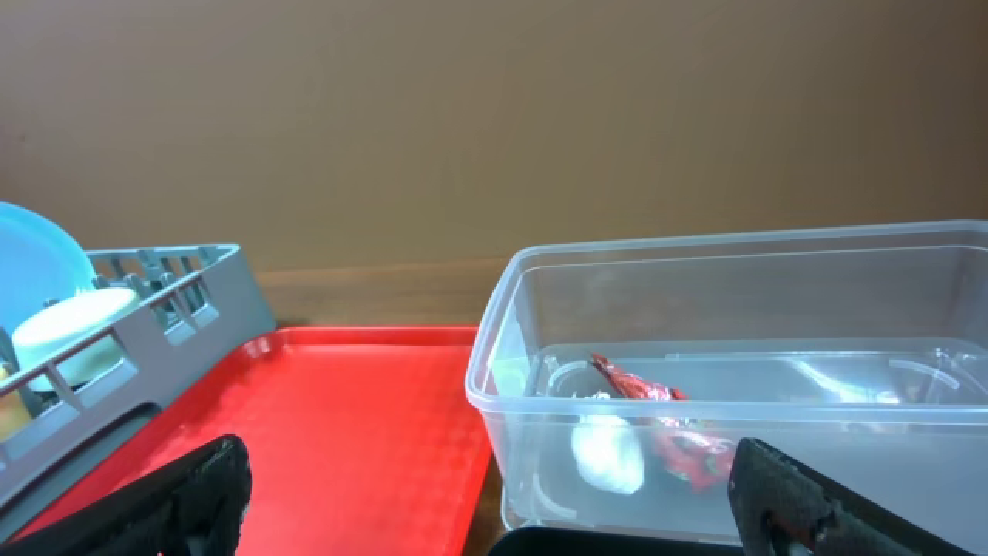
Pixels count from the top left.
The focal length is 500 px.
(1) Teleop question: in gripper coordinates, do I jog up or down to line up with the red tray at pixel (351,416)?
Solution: Down.
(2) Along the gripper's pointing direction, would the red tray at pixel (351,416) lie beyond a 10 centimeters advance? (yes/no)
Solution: Yes.
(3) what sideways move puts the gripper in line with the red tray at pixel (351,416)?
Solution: Left: 11.3 centimeters.
